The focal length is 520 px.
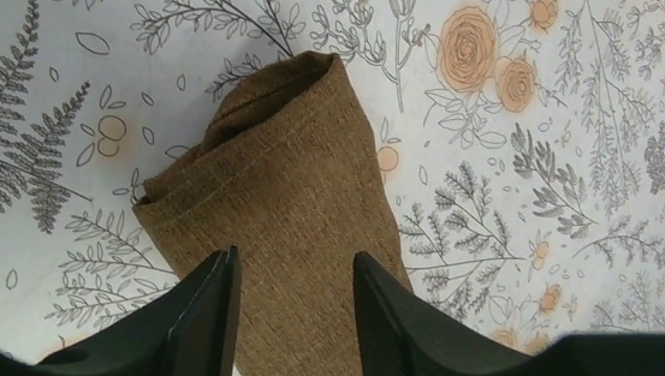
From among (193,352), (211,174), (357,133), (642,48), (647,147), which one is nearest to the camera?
(193,352)

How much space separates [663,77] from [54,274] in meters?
0.367

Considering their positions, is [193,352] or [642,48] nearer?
[193,352]

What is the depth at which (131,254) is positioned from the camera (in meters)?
0.176

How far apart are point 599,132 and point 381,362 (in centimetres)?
27.6

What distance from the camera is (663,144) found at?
14.34 inches

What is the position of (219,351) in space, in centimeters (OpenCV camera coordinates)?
(-2.4, 3.4, 10.7)

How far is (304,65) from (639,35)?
0.244 meters

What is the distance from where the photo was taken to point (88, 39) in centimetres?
15.4

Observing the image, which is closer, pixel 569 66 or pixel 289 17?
pixel 289 17

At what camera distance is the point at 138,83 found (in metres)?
0.166

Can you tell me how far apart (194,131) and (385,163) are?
0.291 feet

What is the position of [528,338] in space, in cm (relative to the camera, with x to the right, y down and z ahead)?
(12.0, 9.3, 32.5)

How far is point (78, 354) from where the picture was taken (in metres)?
0.072

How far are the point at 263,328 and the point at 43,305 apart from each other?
0.074 m

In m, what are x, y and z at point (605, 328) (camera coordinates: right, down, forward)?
(0.194, 0.101, 0.378)

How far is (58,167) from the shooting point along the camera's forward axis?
157 millimetres

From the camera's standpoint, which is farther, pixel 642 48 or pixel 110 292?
pixel 642 48

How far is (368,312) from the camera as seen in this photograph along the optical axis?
0.368 ft

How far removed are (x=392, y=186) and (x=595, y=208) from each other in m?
0.171

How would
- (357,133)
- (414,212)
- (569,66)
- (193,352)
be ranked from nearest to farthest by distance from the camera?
(193,352) < (357,133) < (414,212) < (569,66)

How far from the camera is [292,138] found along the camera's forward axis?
0.538 feet

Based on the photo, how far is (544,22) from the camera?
10.57 inches
